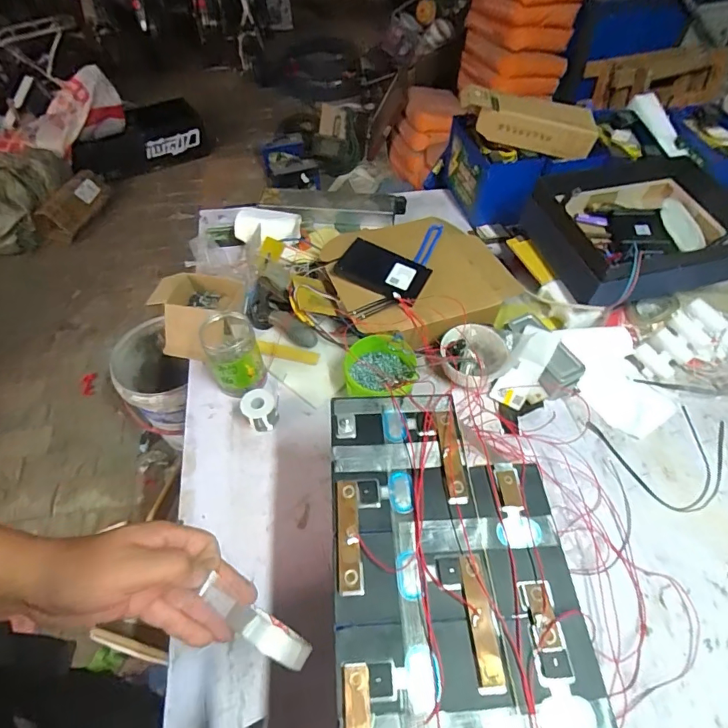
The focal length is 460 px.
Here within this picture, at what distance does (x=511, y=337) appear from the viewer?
786 millimetres

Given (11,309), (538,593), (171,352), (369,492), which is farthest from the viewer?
(11,309)

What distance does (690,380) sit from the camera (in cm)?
80.5

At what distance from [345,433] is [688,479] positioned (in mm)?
568

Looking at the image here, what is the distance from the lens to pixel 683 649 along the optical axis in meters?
0.57

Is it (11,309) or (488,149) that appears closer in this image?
(488,149)

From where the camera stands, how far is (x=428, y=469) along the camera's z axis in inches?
19.76

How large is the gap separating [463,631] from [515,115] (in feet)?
3.03

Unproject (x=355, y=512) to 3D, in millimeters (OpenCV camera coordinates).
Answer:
(-8, 150, 464)

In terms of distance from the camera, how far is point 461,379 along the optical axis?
2.534ft

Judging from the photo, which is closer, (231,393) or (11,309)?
(231,393)

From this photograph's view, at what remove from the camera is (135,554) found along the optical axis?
34.3 centimetres

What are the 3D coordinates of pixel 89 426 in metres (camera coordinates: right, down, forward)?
(-1.009, 0.229, 1.691)

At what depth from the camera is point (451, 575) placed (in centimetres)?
43.5

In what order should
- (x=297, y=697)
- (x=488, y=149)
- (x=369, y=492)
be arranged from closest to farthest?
1. (x=369, y=492)
2. (x=297, y=697)
3. (x=488, y=149)

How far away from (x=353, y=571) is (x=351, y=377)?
40.2cm

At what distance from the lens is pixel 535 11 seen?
70.64 inches

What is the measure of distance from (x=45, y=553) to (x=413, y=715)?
309mm

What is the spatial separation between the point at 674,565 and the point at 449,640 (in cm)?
42.5

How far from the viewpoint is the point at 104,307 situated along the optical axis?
1.99 metres

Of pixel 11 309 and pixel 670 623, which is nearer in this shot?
pixel 670 623

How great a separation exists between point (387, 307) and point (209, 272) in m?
0.37

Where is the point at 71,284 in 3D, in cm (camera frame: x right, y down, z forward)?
(-136.8, -37.3, 215.2)
